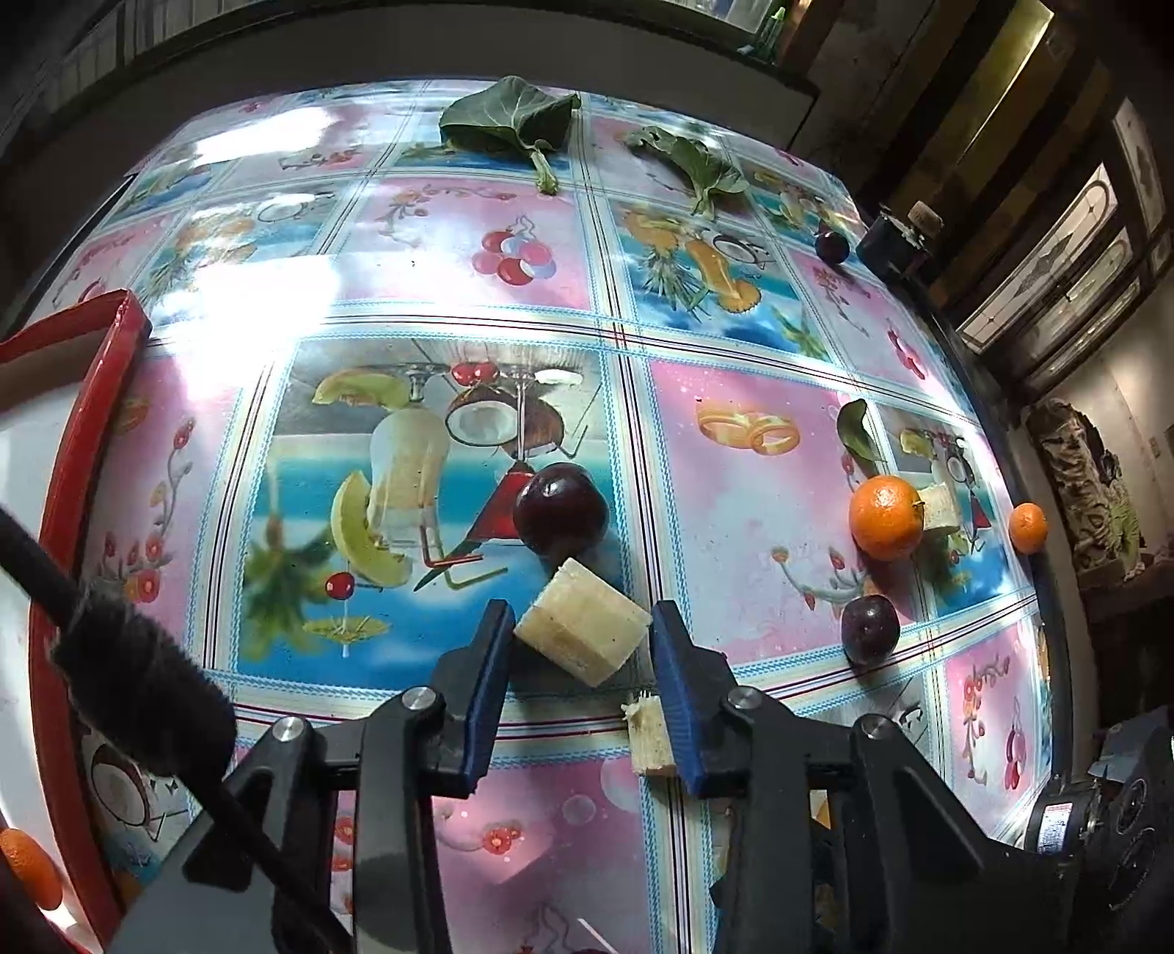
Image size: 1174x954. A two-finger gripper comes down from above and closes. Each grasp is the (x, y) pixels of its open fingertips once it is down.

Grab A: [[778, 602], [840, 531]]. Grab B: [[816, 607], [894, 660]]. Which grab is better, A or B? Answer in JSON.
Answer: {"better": "B", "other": "misses"}

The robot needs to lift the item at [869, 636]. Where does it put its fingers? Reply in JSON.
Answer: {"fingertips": [[849, 578], [864, 690]]}

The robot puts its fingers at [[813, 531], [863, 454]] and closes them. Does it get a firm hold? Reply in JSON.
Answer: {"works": false, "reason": "slips"}

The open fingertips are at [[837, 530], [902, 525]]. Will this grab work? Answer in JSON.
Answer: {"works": true}

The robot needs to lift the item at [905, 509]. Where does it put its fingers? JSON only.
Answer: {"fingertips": [[863, 465], [889, 598]]}

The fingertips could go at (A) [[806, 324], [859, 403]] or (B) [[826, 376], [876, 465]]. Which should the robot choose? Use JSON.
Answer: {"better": "B", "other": "misses"}

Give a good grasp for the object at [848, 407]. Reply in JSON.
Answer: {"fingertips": [[830, 386], [867, 455]]}

